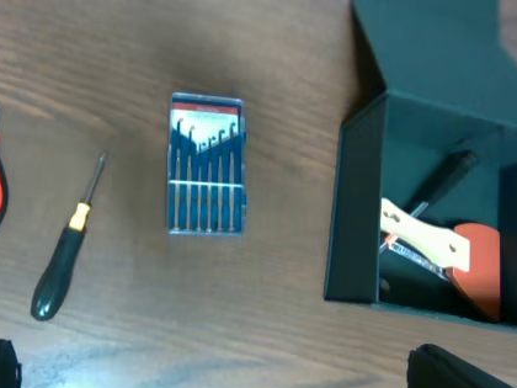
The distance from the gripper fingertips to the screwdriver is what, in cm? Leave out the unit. 25.8
